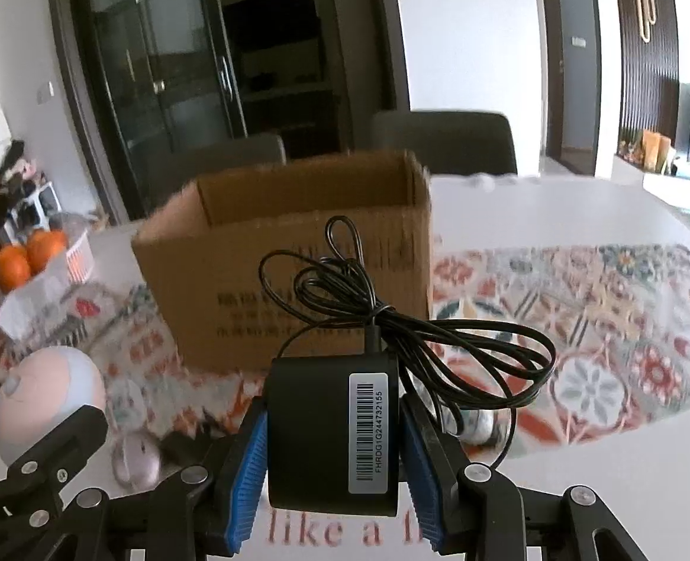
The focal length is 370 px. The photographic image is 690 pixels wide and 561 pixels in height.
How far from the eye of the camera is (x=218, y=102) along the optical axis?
145.2 centimetres

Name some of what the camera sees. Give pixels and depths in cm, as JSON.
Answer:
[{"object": "patterned runner", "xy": [624, 318], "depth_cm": 32.2}, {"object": "black power adapter", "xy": [331, 436], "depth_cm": 10.2}, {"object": "silver mouse", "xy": [136, 460], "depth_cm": 22.6}]

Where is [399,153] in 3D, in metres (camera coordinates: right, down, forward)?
(0.053, -0.122, 0.334)

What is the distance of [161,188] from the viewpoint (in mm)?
791

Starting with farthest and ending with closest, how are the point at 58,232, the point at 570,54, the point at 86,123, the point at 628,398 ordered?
the point at 570,54 > the point at 86,123 > the point at 58,232 > the point at 628,398

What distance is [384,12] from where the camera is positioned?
115.8cm

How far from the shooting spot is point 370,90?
1526 mm

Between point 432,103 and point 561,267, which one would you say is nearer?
point 561,267

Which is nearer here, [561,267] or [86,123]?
[561,267]

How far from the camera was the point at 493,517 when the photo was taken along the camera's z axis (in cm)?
5.8

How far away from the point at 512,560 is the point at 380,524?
192mm

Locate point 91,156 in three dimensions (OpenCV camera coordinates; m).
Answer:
(-1.265, -0.661, 1.442)

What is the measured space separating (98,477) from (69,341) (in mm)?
194

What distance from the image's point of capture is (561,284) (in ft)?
1.264

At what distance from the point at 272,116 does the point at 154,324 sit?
2.011 meters

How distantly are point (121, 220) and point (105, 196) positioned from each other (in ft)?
0.545

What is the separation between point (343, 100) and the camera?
5.233 ft

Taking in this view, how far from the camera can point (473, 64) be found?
124.6 centimetres
